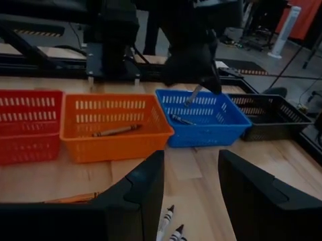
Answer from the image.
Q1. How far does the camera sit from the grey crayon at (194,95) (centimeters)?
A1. roughly 42.0 cm

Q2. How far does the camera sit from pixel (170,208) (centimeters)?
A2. roughly 27.9 cm

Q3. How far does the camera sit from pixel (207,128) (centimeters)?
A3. roughly 34.7 cm

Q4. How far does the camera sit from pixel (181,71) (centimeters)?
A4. roughly 26.2 cm

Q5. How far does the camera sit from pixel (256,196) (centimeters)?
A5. roughly 6.5 cm

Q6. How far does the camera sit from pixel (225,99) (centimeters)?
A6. roughly 44.6 cm

